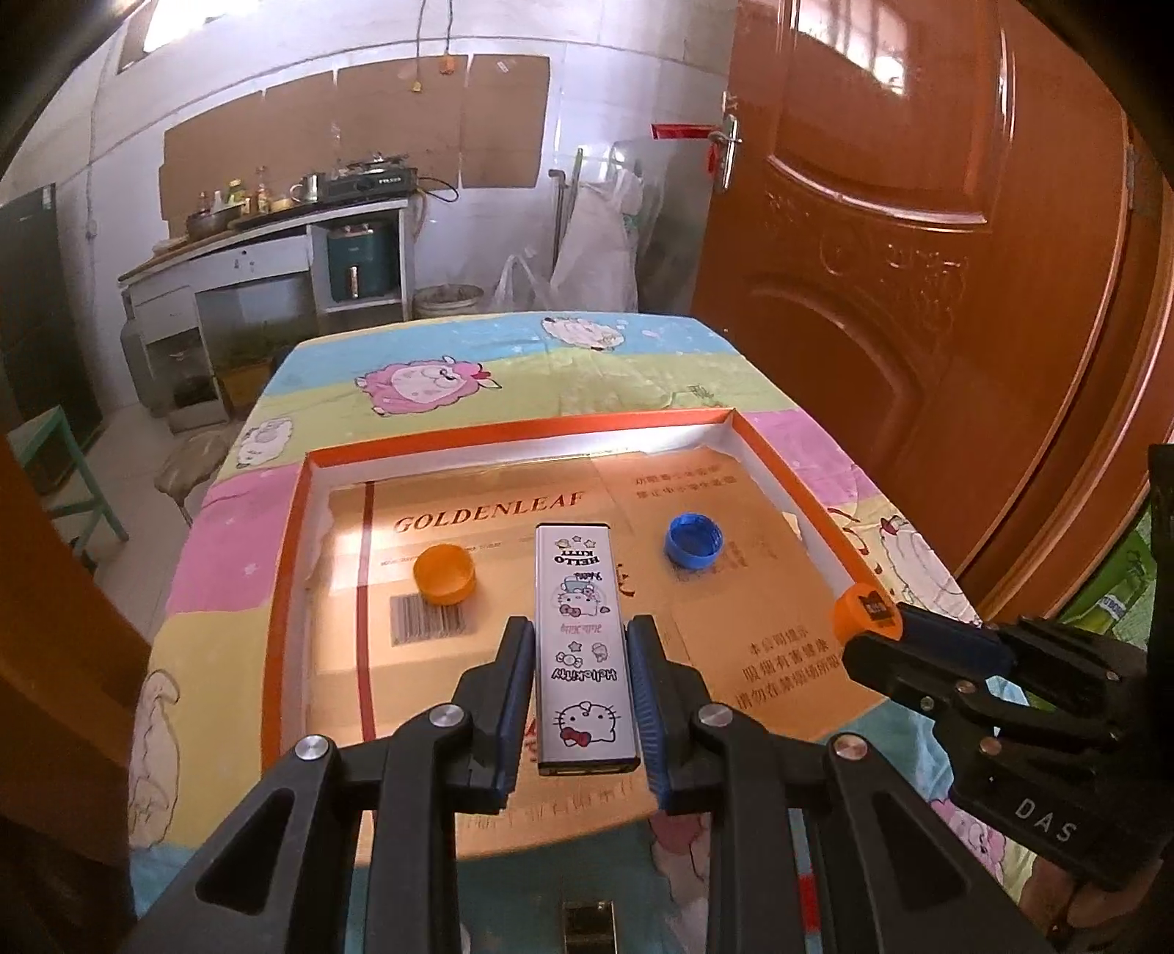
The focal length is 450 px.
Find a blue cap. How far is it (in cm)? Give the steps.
Position in the image: (693, 540)
Edges: (665, 534), (721, 551)
Size in the image = sqrt((721 - 665)**2 + (551 - 534)**2) = 59 px
Real size ~ 3.2 cm
Depth = focal length * real size / size in the image = 450 * 3.2 / 59 = 24.4 cm
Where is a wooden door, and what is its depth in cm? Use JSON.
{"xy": [918, 221], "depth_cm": 38.4}
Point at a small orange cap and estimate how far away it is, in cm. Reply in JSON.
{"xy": [442, 574], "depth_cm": 20.7}
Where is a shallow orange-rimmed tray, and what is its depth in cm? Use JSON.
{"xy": [514, 441], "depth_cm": 28.3}
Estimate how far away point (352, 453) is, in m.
0.250
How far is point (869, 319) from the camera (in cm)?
52.8
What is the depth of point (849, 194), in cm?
47.7
